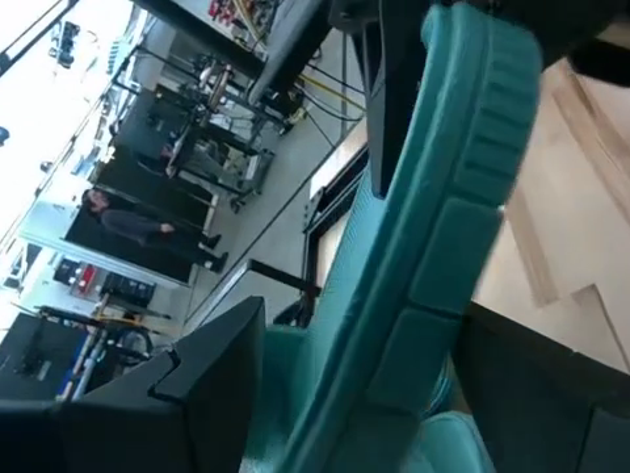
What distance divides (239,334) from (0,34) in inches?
158.50

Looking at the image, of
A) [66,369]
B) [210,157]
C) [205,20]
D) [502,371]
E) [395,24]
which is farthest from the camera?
[210,157]

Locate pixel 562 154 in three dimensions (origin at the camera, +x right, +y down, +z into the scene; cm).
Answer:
(19.6, -6.5, 33.3)

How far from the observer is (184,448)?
58 mm

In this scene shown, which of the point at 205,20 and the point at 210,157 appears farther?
the point at 210,157

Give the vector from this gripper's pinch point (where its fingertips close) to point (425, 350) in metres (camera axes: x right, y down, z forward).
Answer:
(0.013, 0.004, -0.018)

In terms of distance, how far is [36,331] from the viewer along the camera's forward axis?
2664 millimetres

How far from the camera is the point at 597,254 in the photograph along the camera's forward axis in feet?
0.91

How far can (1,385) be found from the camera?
2472 millimetres

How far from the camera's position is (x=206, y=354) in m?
0.07

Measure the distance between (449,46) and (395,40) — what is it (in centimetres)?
4.3

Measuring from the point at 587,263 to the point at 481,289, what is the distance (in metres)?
0.09

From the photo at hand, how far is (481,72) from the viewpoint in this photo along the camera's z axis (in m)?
0.08

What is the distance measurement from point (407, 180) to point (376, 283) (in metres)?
0.02

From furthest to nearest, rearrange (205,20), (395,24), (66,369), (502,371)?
(66,369) > (205,20) > (395,24) > (502,371)

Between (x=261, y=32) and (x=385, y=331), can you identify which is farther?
(x=261, y=32)

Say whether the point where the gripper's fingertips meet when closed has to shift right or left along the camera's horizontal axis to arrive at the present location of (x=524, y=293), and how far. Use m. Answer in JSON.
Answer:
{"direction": "right", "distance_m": 0.145}

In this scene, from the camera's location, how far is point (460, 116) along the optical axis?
0.08 meters

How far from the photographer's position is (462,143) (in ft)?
0.27

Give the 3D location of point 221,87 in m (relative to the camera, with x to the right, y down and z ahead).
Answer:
(-0.863, -1.371, 3.929)

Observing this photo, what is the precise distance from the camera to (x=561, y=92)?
358mm

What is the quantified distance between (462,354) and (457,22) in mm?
72

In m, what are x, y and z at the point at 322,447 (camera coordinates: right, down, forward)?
(0.002, 0.048, 0.096)

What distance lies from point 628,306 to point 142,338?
126.45 inches

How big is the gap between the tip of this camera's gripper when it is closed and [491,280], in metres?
0.27

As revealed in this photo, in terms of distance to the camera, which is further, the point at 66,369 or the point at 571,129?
the point at 66,369

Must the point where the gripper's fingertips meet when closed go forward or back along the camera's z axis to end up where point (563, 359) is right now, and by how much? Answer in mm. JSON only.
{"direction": "back", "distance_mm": 39}
